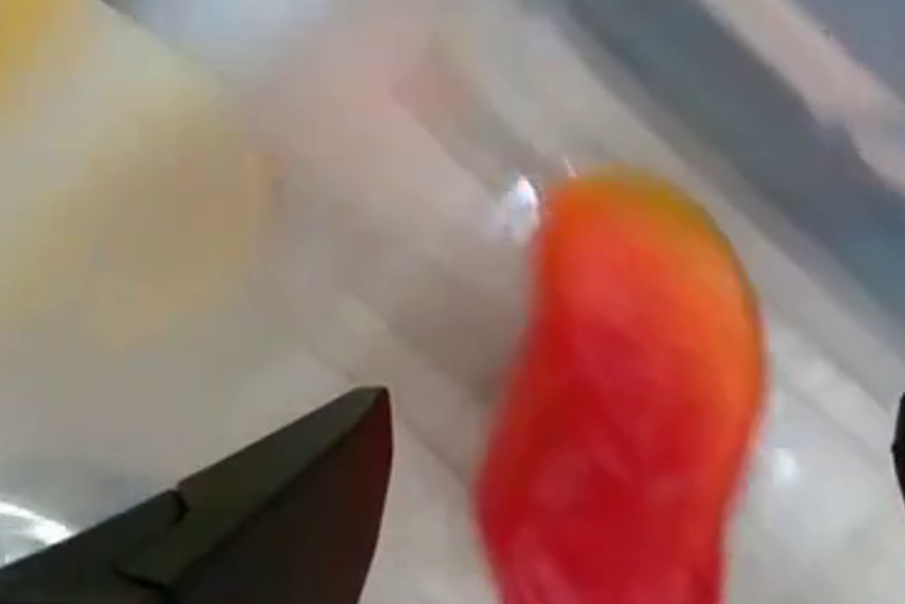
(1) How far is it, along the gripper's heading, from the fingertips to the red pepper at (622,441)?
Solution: Around 2.7 in to go.
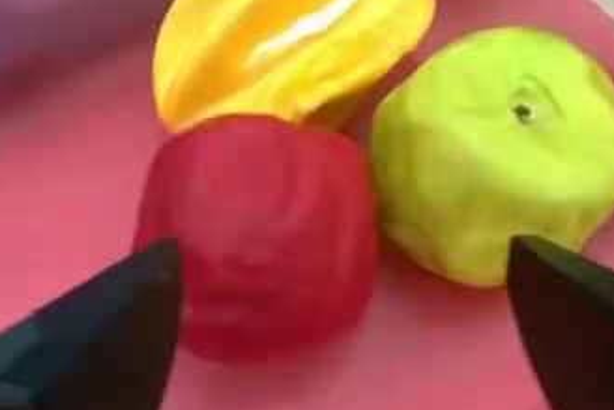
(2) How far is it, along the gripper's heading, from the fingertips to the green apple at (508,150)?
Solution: Around 1.6 in to go.
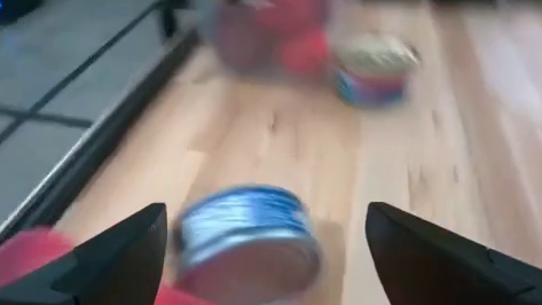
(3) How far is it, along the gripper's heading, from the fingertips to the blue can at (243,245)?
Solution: Around 2.4 in to go.
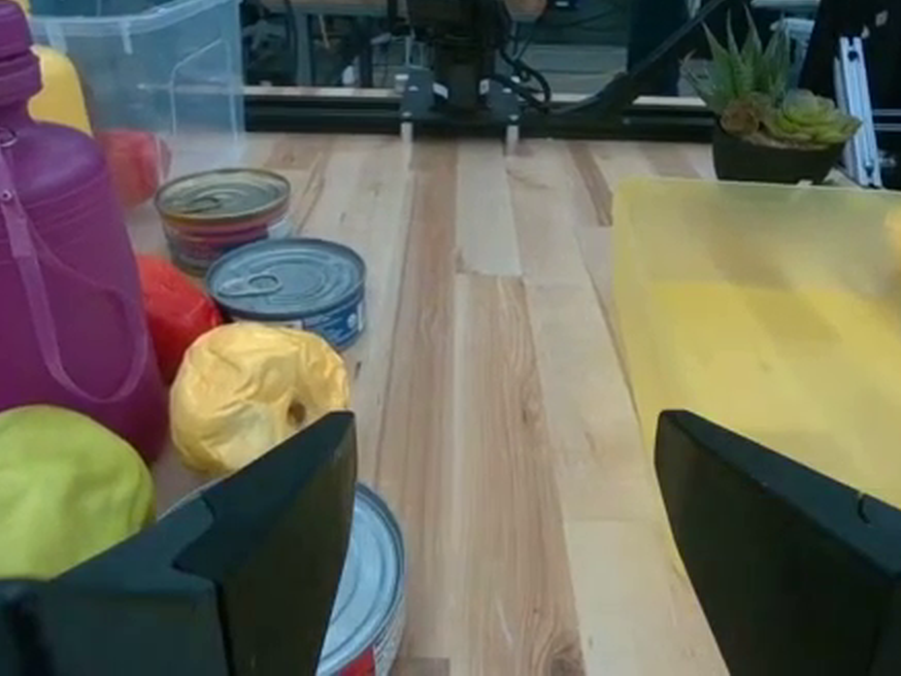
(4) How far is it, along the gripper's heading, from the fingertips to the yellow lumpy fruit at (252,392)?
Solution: Around 4.7 in to go.
